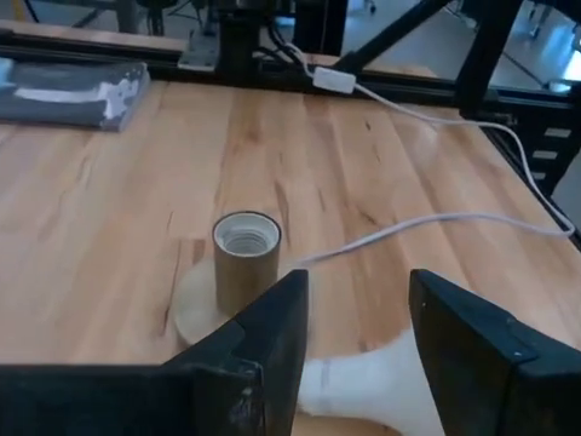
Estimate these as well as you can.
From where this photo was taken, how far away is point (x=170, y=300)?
around 28.9 cm
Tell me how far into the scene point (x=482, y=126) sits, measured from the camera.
around 55.7 cm
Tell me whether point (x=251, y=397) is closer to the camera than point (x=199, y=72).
yep
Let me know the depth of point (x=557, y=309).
around 30.4 cm
